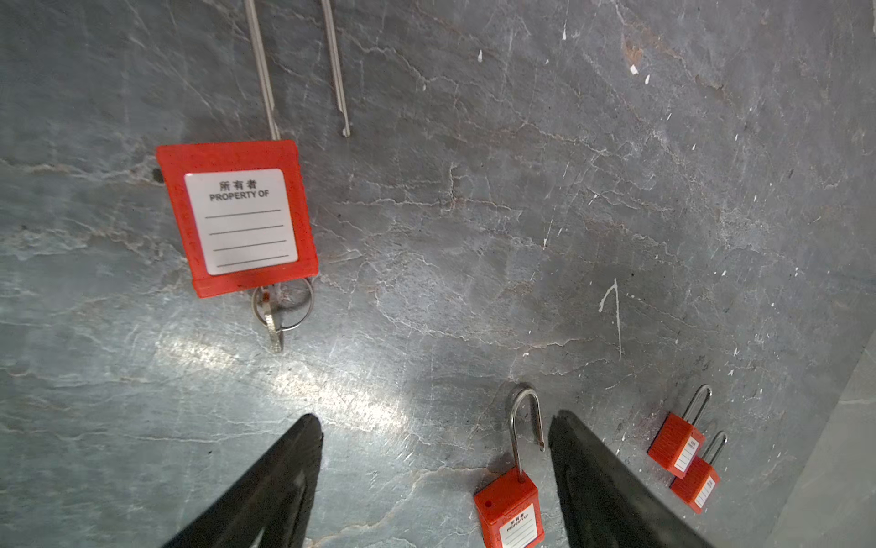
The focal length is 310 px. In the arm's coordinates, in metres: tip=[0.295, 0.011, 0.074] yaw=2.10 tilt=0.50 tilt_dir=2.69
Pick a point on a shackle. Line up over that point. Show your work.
Shackle: pixel (527, 391)
Where the gripper would land: (378, 343)
Offset right in the image ≈ 0.099 m
Offset up in the image ≈ -0.052 m
Image right, in the arm's axes = (cos(yaw), sin(yaw)) = (cos(2.10), sin(2.10)) = (-0.505, 0.863)
Image up, in the arm's axes = (-sin(yaw), cos(yaw)) = (-0.863, -0.505)
Move = offset right × image right + offset up × image up = 0.099 × (-0.505, 0.863) + (-0.052) × (-0.863, -0.505) = (-0.005, 0.112) m
Target = tip + move = (0.295, 0.011) + (-0.005, 0.112) = (0.290, 0.123) m
Length of the move = √((-0.005)² + 0.112²) = 0.112 m
Already lined up (within 0.02 m)? 0.112 ≥ 0.02, so no
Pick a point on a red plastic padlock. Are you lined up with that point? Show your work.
Red plastic padlock: pixel (695, 486)
Where the gripper would land: (378, 343)
Offset right in the image ≈ 0.327 m
Offset up in the image ≈ -0.213 m
Image right, in the arm's axes = (cos(yaw), sin(yaw)) = (cos(2.10), sin(2.10)) = (-0.505, 0.863)
Image up, in the arm's axes = (-sin(yaw), cos(yaw)) = (-0.863, -0.505)
Move = offset right × image right + offset up × image up = 0.327 × (-0.505, 0.863) + (-0.213) × (-0.863, -0.505) = (0.019, 0.390) m
Target = tip + move = (0.295, 0.011) + (0.019, 0.390) = (0.314, 0.401) m
Length of the move = √(0.019² + 0.390²) = 0.390 m
Lined up (within 0.02 m)? 0.390 ≥ 0.02, so no
